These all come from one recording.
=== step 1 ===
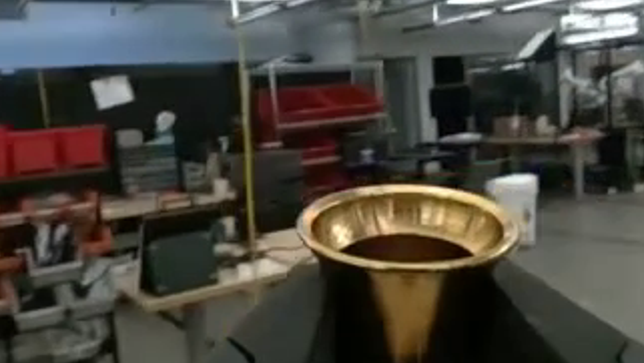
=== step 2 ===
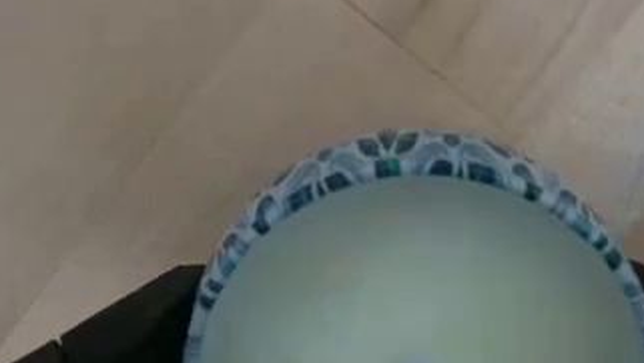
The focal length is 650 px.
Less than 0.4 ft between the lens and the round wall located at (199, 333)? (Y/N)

Y.

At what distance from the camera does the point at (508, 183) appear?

0.2 ft.

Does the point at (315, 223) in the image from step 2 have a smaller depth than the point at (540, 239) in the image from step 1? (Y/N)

Y.

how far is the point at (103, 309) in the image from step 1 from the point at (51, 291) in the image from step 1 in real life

0.6 ft.

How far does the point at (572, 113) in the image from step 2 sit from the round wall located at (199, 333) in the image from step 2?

0.2 ft.

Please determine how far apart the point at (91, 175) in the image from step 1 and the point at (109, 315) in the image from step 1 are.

1.6 ft.

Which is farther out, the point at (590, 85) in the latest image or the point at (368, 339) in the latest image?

The point at (590, 85) in the latest image.

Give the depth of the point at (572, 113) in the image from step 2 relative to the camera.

0.3 ft.

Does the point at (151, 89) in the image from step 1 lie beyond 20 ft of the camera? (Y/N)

N.

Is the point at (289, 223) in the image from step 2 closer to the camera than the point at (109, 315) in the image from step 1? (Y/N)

Y.

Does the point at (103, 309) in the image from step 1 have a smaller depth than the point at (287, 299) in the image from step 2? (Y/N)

N.

